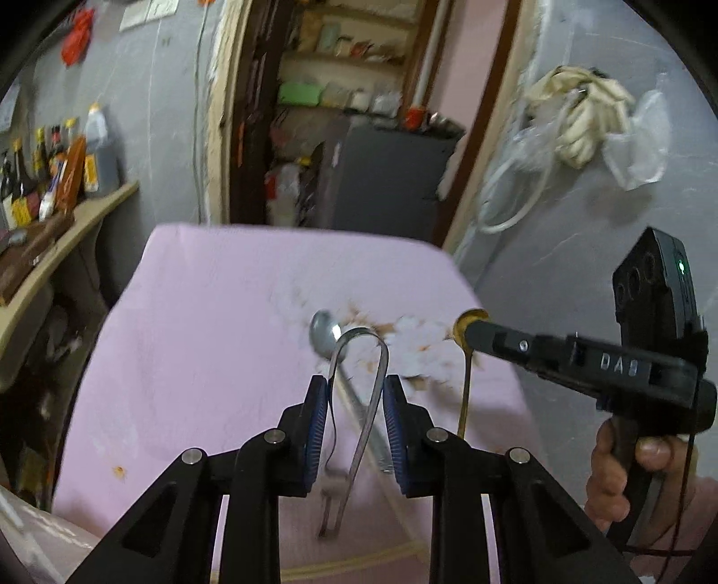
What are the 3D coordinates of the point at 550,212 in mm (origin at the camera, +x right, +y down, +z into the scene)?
(493, -256, 534)

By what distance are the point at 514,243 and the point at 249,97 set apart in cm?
129.4

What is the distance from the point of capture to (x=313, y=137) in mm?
1502

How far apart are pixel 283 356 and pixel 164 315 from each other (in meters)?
0.15

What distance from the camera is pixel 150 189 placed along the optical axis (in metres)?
0.52

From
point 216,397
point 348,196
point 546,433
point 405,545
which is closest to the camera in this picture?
point 405,545

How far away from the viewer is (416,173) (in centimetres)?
95.6

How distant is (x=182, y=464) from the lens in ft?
0.20

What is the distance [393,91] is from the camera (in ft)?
4.40

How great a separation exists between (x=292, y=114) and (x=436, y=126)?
99.0 cm

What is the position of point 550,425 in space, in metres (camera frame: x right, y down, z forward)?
(0.473, 0.269, 0.505)

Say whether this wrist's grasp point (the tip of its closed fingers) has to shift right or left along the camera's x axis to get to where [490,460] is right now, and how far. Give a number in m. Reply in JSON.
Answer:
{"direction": "right", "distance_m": 0.042}

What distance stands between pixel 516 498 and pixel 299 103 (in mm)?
1832

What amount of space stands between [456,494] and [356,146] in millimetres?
1020

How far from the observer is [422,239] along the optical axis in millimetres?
1177

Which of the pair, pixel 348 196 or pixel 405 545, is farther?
pixel 348 196

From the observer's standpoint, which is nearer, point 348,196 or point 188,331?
point 188,331

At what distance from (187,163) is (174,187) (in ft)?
0.25

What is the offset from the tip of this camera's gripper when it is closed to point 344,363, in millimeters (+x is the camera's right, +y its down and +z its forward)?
(-10, 13, 137)

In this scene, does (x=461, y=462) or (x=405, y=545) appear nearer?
(x=461, y=462)

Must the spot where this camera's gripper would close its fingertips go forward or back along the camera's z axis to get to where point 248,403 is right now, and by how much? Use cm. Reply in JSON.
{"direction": "forward", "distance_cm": 8.5}

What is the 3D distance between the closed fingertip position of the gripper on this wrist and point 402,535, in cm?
13.8

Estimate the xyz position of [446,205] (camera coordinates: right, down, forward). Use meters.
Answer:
(0.295, -0.350, 0.809)

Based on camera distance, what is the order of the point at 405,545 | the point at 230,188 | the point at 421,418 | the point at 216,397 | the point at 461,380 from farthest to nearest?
the point at 230,188
the point at 461,380
the point at 216,397
the point at 405,545
the point at 421,418

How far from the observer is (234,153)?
23.93 inches

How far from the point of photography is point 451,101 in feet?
3.31

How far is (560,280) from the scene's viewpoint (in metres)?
0.52
